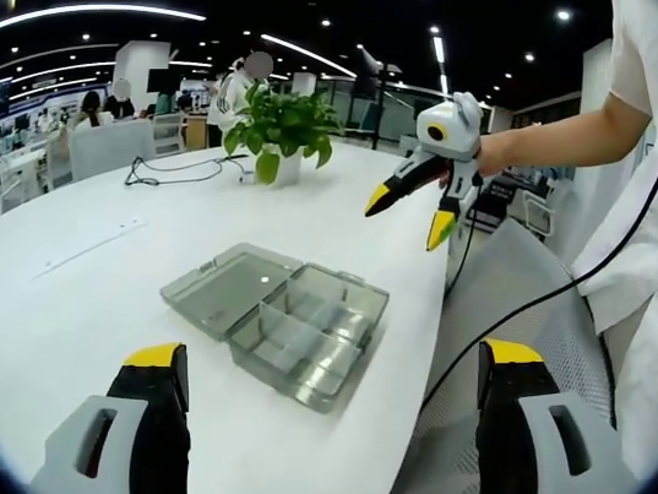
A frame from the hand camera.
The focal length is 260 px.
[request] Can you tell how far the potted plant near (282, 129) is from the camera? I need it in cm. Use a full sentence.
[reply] The distance from the camera to the potted plant near (282, 129) is 63.8 cm.
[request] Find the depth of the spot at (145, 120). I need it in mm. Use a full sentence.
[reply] The range from the camera to the spot at (145, 120) is 866 mm.
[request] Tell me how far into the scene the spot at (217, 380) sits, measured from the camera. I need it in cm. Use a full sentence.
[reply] Along the camera's viewing axis, the spot at (217, 380) is 21.3 cm out.
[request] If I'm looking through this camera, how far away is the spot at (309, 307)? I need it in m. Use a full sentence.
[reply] In this image, the depth of the spot at (309, 307) is roughly 0.329 m.
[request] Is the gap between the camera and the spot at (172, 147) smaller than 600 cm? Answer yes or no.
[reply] yes
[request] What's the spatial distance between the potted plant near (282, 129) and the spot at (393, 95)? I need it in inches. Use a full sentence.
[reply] The distance of the potted plant near (282, 129) from the spot at (393, 95) is about 199.5 in.
